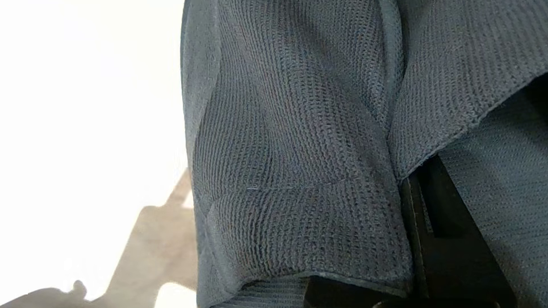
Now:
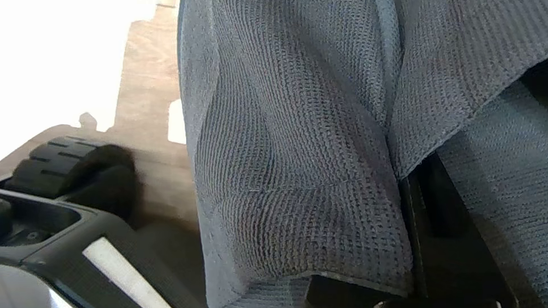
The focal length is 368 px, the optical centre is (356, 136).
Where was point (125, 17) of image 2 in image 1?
[137, 201]
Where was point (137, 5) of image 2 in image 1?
[150, 192]
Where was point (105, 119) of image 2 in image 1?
[92, 288]
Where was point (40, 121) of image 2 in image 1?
[29, 280]
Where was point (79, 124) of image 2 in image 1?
[65, 289]
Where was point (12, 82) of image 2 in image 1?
[16, 241]
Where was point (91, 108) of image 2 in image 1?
[82, 276]
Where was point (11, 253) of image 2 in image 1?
out of view
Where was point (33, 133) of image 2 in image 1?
[18, 291]
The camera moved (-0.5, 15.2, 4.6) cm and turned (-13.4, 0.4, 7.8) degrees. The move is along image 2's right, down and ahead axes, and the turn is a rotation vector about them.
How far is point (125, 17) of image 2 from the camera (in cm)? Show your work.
Match in image 1: (137, 201)
Lens distortion: small
Without the rotation = (137, 201) rotated by (13.4, -0.4, -7.8) degrees = (143, 143)
Disparity in y = 143 - 17 = 126 px
Pixels from centre = 143 - 136 = 7 px
Depth = (focal length * move down - pixels from centre * move ahead) / disparity = (368 * 15.2 - 7 * 4.6) / 126 = (5593.6 - 32.2) / 126 = 5561.4 / 126 = 44.1 cm
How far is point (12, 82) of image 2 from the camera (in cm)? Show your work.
Match in image 1: (16, 241)
Lens distortion: small
Without the rotation = (16, 241) rotated by (13.4, -0.4, -7.8) degrees = (40, 196)
Disparity in y = 196 - 82 = 114 px
Pixels from centre = 196 - 136 = 60 px
Depth = (focal length * move down - pixels from centre * move ahead) / disparity = (368 * 15.2 - 60 * 4.6) / 114 = (5593.6 - 276) / 114 = 5317.6 / 114 = 46.6 cm
